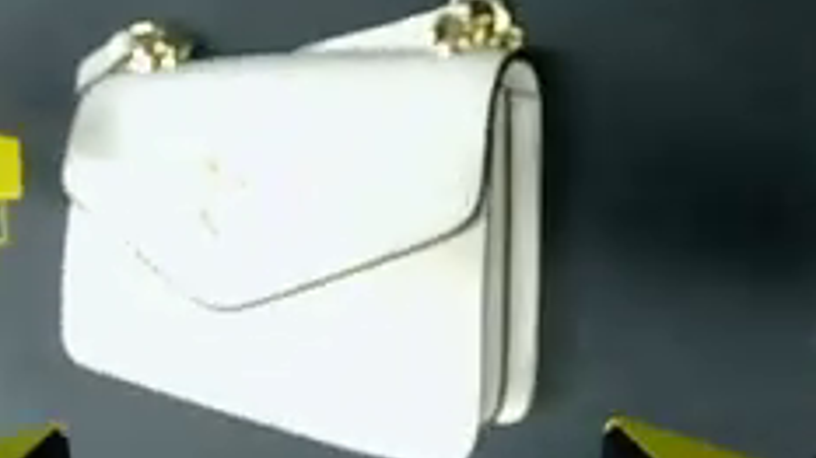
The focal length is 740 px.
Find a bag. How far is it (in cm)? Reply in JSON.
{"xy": [299, 246], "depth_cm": 24.6}
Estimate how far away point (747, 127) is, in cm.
21.5
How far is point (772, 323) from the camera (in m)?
0.21
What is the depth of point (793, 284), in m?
0.21
